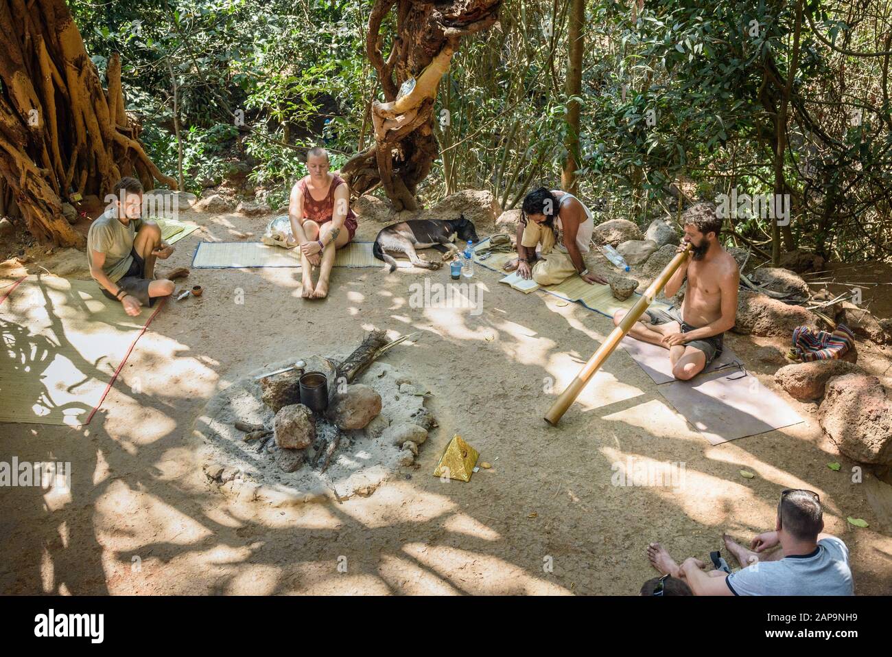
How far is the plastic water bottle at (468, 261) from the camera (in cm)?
630.1
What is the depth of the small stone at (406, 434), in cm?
391.6
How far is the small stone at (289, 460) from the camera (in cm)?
376.4
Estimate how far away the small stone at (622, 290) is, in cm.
547.3
